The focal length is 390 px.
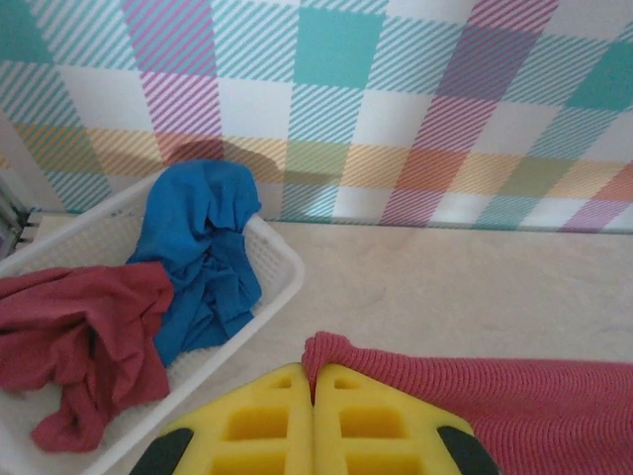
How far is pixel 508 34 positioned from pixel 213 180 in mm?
378

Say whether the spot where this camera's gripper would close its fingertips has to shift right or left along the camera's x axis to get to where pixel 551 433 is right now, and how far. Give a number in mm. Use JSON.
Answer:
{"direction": "right", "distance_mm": 92}

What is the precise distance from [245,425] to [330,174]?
0.53 metres

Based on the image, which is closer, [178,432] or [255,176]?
[178,432]

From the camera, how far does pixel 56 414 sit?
0.41 m

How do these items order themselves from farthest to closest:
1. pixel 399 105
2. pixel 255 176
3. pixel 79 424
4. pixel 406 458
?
pixel 255 176 → pixel 399 105 → pixel 79 424 → pixel 406 458

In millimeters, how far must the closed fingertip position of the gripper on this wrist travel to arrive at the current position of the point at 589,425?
128

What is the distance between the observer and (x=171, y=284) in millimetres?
502

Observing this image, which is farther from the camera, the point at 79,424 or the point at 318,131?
the point at 318,131

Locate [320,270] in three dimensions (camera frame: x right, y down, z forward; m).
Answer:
(0.016, 0.050, 0.610)

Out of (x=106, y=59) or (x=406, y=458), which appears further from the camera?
(x=106, y=59)

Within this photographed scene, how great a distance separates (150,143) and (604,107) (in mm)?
603

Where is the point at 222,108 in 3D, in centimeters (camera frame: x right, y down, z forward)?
(-11.0, -16.2, 48.2)

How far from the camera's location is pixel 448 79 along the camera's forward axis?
1.509ft

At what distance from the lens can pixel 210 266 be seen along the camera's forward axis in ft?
1.71

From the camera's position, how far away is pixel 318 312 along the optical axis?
571 mm

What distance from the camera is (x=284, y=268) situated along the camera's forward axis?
0.50 metres

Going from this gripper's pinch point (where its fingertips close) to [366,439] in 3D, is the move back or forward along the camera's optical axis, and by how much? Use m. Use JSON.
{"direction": "back", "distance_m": 0.033}

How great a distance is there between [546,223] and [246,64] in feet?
1.97

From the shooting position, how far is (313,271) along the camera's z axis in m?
0.61

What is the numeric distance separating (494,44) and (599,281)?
0.48m

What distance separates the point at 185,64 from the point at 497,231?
580 millimetres

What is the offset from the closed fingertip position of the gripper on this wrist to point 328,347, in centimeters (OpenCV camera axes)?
(0.4, -0.7, 0.7)

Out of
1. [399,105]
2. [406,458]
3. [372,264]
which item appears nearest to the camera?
[406,458]

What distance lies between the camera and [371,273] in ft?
2.03

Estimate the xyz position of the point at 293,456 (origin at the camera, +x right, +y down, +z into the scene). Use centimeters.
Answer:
(-0.3, 3.2, 5.6)

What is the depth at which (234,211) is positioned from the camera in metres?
0.51
